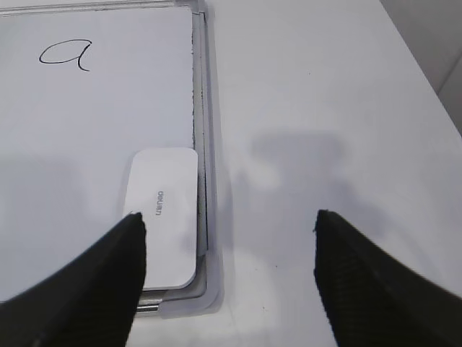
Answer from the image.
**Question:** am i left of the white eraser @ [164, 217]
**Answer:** No.

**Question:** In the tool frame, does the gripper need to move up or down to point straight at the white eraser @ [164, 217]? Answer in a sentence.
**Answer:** To aim directly at the white eraser @ [164, 217], the end effector must shift, in its own frame, down.

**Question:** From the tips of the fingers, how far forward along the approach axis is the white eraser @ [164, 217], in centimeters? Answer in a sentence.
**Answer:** Only counting the approach direction, the white eraser @ [164, 217] is forward of the fingertip plane by 14.7 centimeters.

